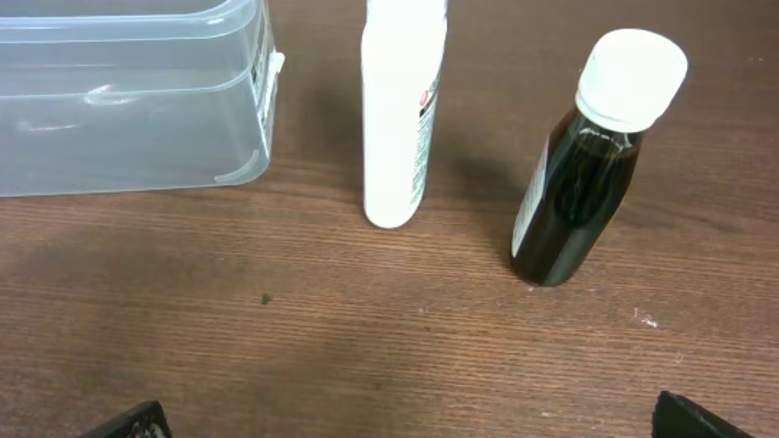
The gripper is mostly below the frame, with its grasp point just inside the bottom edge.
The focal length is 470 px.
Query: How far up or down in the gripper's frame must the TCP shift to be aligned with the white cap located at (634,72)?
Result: 2.5in up
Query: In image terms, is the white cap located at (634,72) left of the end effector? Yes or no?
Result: no
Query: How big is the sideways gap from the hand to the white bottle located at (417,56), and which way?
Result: 0.3in right
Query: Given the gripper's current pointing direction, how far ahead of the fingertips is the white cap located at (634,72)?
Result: approximately 3.5in
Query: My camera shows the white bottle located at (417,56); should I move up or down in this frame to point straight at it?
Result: up
